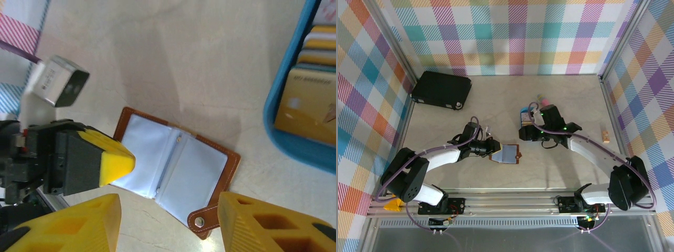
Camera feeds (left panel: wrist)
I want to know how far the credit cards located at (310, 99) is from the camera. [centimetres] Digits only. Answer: 16.8
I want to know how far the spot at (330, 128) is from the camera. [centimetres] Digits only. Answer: 16.4
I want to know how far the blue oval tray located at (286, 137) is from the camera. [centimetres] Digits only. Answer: 18.4
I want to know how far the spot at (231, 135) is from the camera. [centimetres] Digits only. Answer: 22.6
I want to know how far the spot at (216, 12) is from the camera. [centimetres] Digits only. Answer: 25.3
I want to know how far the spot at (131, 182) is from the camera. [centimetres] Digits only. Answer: 26.4
